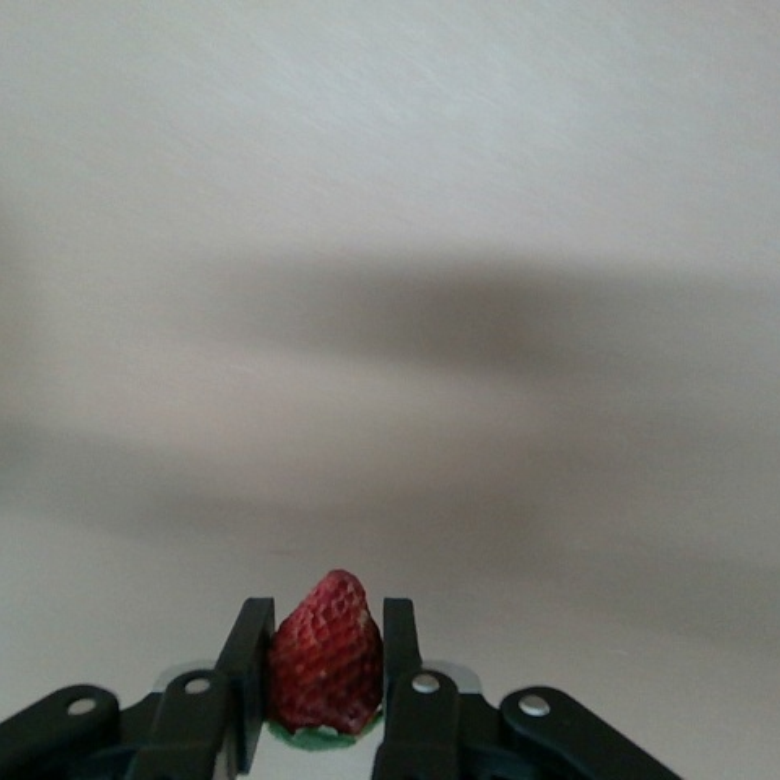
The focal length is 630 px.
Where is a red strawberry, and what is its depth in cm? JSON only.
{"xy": [324, 670], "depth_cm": 13.4}
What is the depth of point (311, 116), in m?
0.189
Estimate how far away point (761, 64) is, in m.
0.168
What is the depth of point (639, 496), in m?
0.212
